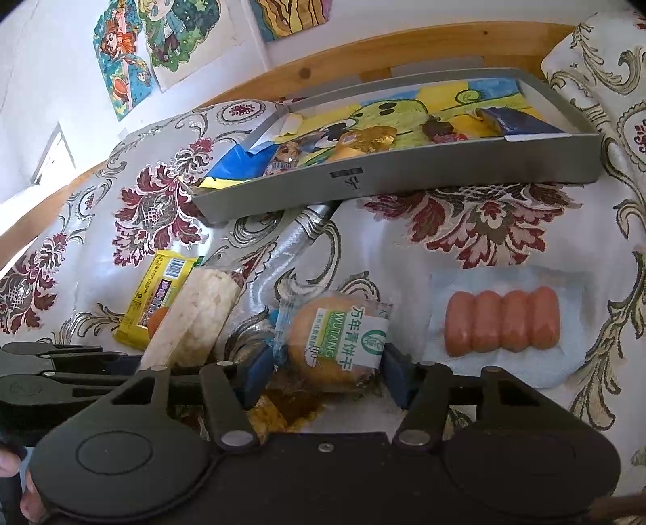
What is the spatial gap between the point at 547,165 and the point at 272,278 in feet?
0.66

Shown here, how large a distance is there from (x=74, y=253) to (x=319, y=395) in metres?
0.40

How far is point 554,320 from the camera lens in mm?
115

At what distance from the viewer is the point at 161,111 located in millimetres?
594

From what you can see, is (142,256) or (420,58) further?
(420,58)

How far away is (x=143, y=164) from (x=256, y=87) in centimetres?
23.1

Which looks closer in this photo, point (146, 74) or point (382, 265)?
point (382, 265)

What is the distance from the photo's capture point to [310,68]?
389 mm

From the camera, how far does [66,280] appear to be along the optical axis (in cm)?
29.2

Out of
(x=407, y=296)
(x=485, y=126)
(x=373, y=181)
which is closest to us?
(x=407, y=296)

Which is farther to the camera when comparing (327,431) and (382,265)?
(382,265)

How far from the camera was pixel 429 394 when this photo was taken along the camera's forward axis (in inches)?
2.99

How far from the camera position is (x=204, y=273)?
0.678 ft

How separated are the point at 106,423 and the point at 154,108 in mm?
821

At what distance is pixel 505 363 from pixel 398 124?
0.876 ft

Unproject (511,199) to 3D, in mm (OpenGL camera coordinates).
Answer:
(112, 48, -154)

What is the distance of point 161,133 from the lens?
372 mm

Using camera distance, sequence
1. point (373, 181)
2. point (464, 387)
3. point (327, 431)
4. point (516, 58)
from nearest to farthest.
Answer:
point (464, 387)
point (327, 431)
point (373, 181)
point (516, 58)

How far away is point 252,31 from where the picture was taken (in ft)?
1.37

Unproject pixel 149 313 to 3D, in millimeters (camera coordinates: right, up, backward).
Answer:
(-150, -30, -222)

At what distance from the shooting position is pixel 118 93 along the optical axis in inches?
23.22

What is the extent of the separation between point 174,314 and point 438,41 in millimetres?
452

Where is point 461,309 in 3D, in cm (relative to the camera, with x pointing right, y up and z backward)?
(7.1, -1.6, -14.7)
